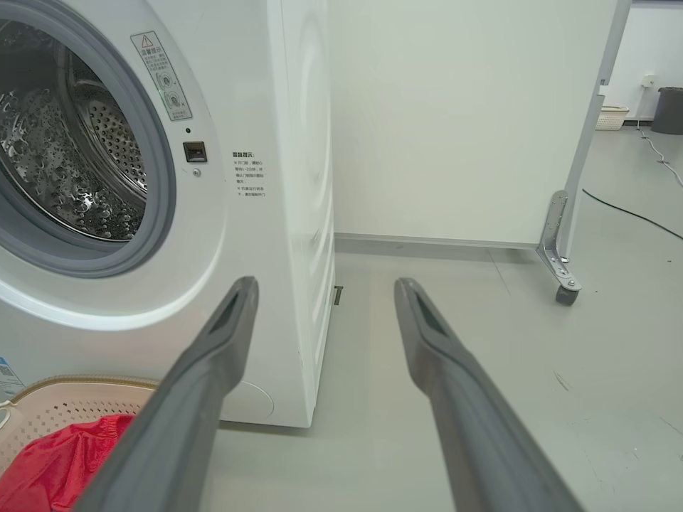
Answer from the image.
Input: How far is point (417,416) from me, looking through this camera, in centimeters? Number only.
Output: 59.7
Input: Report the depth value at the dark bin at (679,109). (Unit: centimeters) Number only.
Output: 235.6
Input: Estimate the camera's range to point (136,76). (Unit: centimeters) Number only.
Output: 29.9
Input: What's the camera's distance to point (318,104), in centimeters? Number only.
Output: 49.4
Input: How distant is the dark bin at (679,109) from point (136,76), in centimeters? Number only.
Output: 323.6
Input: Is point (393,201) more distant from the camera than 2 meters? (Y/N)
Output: N
